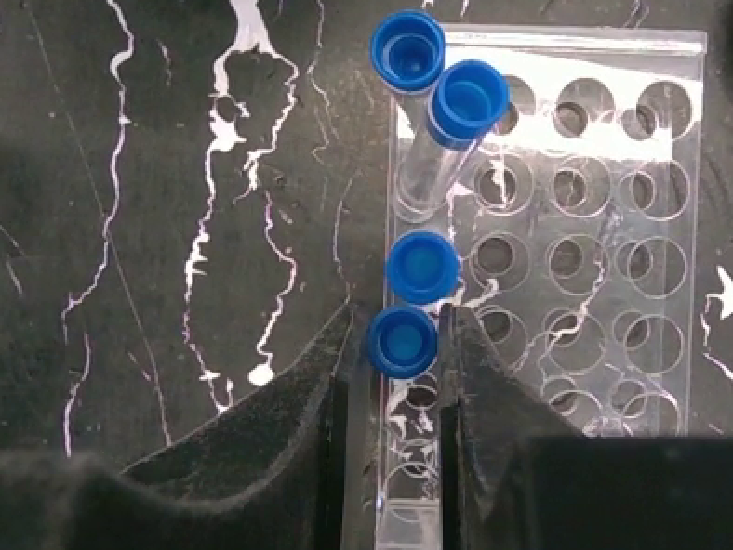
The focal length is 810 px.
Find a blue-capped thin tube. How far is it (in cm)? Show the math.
Location: (406, 36)
Opposite edges: (385, 83), (445, 45)
Span in pixels = √((445 − 385)² + (83 − 45)²) = 71 px
True span ≈ 1.3 cm
Distance = focal length × true span ÷ span in pixels = 810 × 1.3 ÷ 71 = 14.8 cm
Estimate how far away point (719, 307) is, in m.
0.228
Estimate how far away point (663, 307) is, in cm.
22.5
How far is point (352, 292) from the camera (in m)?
0.228
